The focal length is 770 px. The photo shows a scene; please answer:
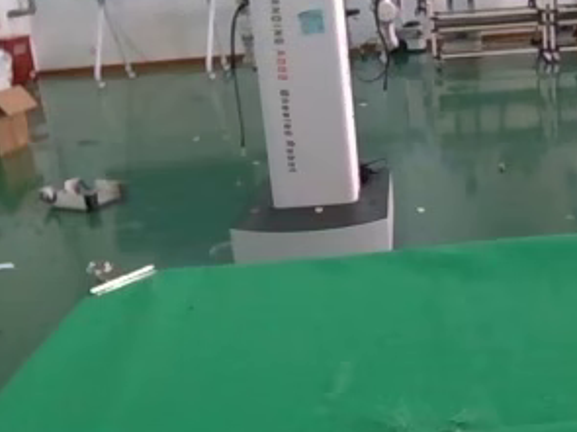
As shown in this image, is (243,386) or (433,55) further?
(433,55)

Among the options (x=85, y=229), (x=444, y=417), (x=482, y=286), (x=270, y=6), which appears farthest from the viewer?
(x=85, y=229)

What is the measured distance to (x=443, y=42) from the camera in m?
6.012

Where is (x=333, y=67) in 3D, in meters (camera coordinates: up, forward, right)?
(0.442, 2.268, 0.136)

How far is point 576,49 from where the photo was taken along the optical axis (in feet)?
18.640

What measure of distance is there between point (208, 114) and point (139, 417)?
15.918ft

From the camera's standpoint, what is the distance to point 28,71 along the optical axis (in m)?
7.080

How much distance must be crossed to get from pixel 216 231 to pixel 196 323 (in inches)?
104.19

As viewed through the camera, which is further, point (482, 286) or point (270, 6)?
point (270, 6)

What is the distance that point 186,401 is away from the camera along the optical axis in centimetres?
69.0

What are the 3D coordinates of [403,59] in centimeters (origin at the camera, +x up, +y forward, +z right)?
(125.7, 605.0, 92.8)

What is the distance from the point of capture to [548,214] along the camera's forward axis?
3024 millimetres

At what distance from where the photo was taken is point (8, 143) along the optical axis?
525.0cm

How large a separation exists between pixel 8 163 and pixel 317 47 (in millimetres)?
3124

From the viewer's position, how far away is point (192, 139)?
489.2cm

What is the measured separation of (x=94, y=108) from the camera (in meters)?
5.992

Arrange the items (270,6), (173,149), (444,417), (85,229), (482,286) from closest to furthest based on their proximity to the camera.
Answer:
(444,417) → (482,286) → (270,6) → (85,229) → (173,149)

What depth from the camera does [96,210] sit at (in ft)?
12.782

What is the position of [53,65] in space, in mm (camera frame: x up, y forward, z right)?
(1404, 7380, -2143)

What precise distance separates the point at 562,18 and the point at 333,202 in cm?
407.4

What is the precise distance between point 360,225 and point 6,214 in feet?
7.585

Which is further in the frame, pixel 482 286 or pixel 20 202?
pixel 20 202

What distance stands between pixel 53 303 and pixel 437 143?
2.141 m
